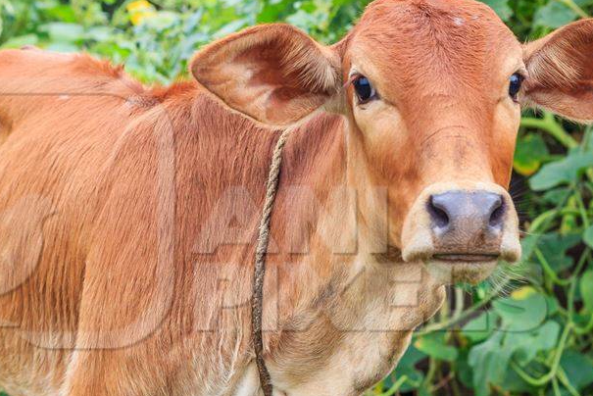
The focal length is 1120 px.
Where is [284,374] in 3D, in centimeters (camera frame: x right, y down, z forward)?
(-3, 45, 282)

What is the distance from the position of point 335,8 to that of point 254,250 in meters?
1.82

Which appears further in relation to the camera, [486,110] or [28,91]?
[28,91]

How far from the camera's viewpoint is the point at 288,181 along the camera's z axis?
289 cm

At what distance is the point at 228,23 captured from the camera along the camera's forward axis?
16.8ft

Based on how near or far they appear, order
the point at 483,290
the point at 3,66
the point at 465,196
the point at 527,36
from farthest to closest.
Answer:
the point at 527,36, the point at 3,66, the point at 483,290, the point at 465,196

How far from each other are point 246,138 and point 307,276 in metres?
0.45

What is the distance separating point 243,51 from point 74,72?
122 centimetres

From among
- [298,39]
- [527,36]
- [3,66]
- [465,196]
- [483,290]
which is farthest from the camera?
[527,36]

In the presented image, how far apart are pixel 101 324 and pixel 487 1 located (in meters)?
2.33

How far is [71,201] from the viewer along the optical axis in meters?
3.23

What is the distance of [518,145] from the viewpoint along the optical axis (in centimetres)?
487

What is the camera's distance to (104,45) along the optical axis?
20.3 feet

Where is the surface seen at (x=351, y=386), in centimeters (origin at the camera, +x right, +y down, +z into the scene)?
(13, 46, 277)

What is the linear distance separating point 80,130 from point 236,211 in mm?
722

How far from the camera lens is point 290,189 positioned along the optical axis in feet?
9.42

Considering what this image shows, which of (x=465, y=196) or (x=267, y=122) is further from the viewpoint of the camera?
(x=267, y=122)

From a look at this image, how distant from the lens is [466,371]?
189 inches

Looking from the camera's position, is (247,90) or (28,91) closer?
(247,90)

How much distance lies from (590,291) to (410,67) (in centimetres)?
230

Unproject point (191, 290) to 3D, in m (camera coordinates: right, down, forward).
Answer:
(-0.27, 0.24, 2.88)

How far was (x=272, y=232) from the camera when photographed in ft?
9.37

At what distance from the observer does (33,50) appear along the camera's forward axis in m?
3.93
